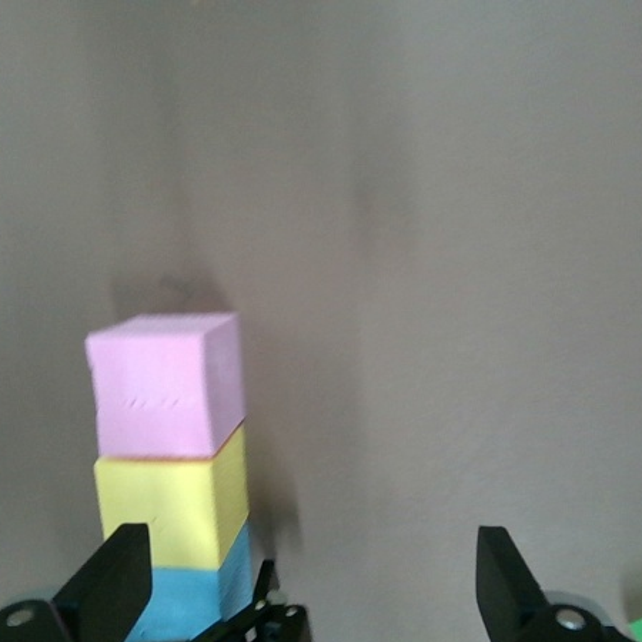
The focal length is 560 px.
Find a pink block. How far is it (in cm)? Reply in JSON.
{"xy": [164, 370], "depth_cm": 26.9}
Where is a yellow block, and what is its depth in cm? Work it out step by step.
Position in the image: (190, 500)
Edge pixels: (102, 517), (246, 495)
Size in pixels = sqrt((246 - 102)**2 + (517 - 495)**2) = 146 px
Real size ~ 8.0 cm
Depth = focal length * real size / size in pixels = 560 * 8.0 / 146 = 30.7 cm
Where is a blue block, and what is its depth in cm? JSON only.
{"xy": [190, 599], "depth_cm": 29.2}
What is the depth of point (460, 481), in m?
0.33
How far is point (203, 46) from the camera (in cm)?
29.2
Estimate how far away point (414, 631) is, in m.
0.35
